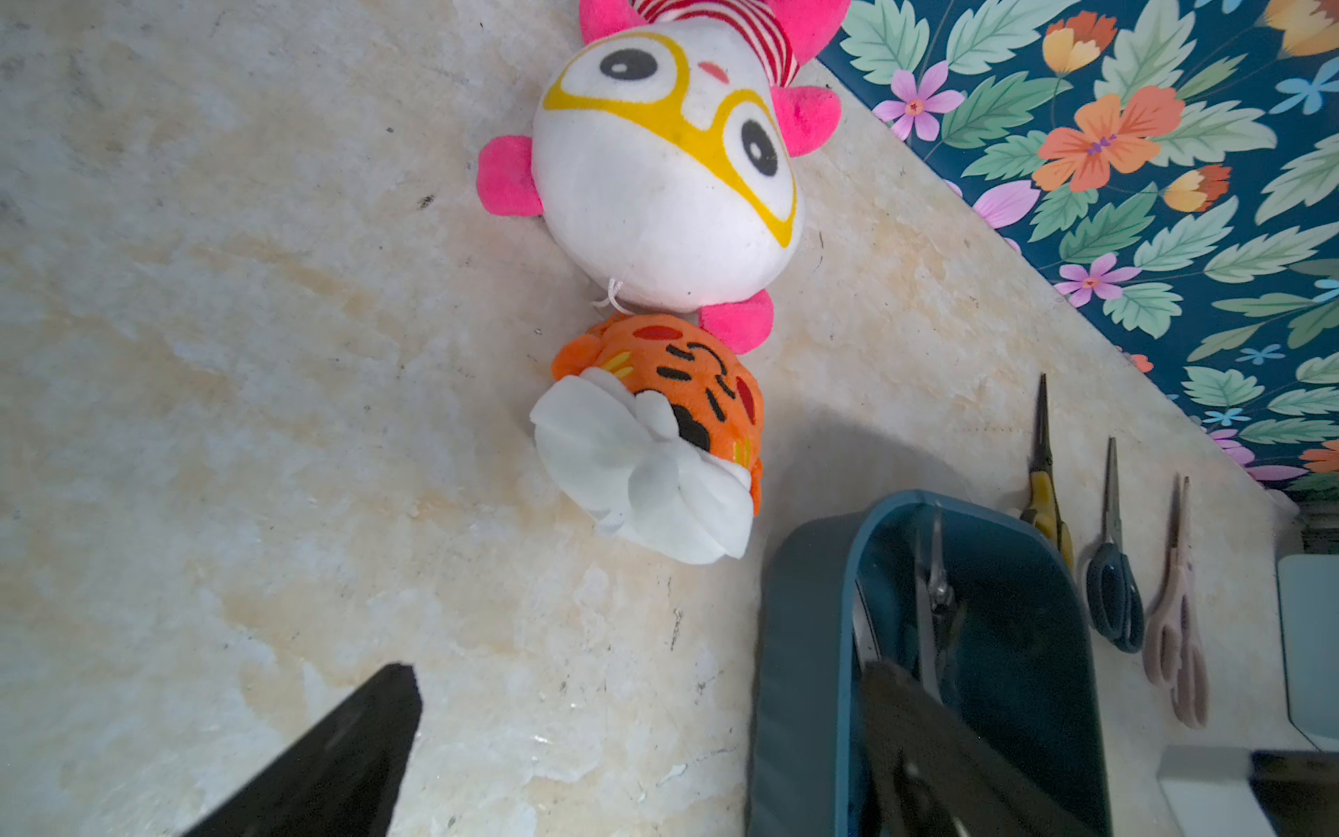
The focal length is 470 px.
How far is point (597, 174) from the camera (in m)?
0.17
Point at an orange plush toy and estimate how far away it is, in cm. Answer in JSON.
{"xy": [648, 416], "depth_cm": 16.0}
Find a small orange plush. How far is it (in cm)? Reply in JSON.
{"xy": [653, 350], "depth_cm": 18.2}
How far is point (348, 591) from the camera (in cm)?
16.8
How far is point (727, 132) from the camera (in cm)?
17.6
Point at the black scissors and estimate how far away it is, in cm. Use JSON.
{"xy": [1113, 591], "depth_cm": 35.6}
